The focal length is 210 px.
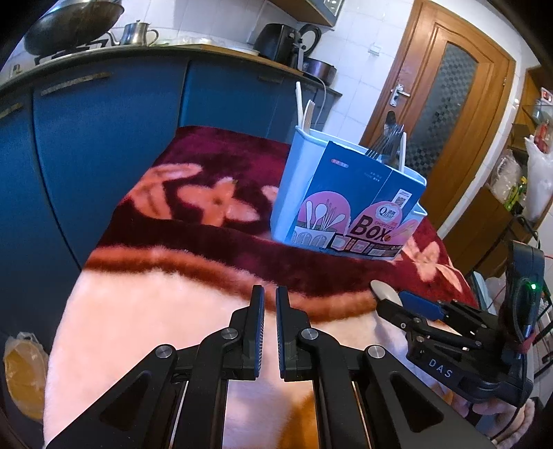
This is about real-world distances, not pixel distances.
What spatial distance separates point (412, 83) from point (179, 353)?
5.409 ft

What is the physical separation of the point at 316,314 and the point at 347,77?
5.293 feet

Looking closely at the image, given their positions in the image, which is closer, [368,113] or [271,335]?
[271,335]

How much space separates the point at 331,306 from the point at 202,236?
0.138 meters

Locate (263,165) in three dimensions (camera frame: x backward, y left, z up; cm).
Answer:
(-34.6, 1.4, 11.9)

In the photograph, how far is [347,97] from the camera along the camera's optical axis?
3.997ft

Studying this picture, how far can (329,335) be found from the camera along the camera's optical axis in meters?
0.076

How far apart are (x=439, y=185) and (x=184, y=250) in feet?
5.381

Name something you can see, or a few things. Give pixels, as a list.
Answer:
- wooden door [449,121]
- plastic bag [24,373]

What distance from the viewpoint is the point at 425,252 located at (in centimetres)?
33.5

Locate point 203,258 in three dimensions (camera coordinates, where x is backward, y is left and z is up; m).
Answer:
(-0.181, 0.060, -0.020)

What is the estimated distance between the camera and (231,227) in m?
0.242

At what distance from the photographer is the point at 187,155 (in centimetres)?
30.7

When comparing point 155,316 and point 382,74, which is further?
point 382,74

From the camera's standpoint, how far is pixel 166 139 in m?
0.478

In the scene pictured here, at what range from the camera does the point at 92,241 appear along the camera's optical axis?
1.395 feet

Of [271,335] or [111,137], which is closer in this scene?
[271,335]

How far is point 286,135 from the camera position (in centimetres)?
103.6
